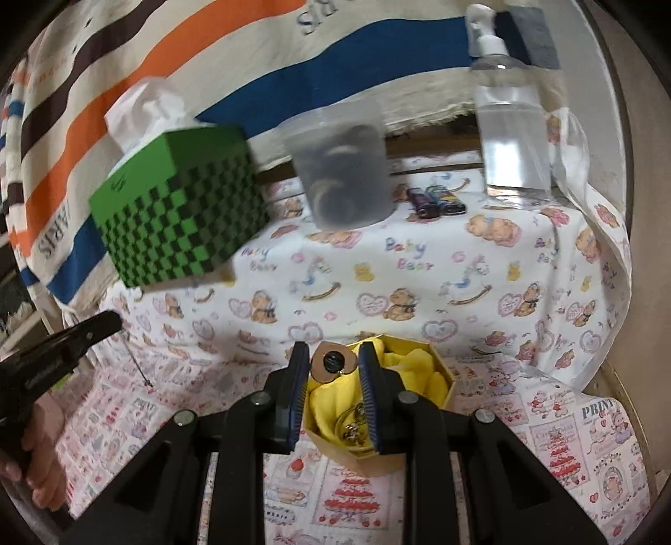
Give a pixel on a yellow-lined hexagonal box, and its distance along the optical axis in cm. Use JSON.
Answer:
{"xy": [424, 377], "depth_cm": 18.6}

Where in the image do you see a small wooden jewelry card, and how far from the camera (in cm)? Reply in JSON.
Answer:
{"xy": [332, 364], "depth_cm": 12.0}

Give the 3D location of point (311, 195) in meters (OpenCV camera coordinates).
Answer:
(-0.019, -0.075, 0.212)

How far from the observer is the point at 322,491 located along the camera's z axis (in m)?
0.146

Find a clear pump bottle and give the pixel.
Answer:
(512, 126)

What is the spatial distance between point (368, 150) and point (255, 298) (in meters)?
0.169

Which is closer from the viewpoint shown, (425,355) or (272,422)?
(272,422)

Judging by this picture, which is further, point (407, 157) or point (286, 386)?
point (407, 157)

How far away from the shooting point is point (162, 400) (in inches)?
9.95

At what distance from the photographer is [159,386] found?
0.917ft

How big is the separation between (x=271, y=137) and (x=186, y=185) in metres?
0.127

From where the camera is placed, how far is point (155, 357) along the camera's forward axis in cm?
35.0

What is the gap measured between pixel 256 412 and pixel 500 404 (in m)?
0.212

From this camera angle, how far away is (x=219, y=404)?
247 millimetres

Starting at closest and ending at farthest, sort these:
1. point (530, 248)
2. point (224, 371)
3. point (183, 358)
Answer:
point (530, 248)
point (224, 371)
point (183, 358)

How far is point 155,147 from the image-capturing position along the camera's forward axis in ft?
0.494

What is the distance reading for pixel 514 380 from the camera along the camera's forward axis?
0.190 meters

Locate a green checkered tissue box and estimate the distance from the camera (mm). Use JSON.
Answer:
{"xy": [176, 210], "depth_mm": 180}

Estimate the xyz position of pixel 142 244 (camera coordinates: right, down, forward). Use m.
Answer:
(-0.194, -0.039, 0.206)

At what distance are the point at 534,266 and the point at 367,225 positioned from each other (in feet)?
0.506

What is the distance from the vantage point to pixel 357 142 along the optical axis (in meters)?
0.177
